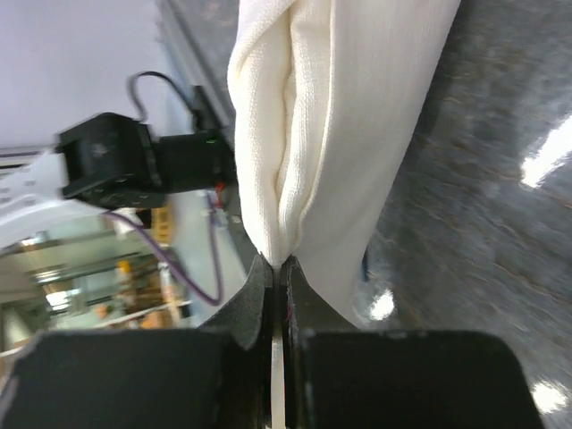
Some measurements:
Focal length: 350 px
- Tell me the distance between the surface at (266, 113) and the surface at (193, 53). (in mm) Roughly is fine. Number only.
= 370
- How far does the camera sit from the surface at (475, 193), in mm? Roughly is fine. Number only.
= 142
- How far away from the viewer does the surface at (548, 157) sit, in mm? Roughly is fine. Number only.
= 117
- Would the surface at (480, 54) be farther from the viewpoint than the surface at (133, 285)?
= no
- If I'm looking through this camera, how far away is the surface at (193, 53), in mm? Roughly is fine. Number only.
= 435
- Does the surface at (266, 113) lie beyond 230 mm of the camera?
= no
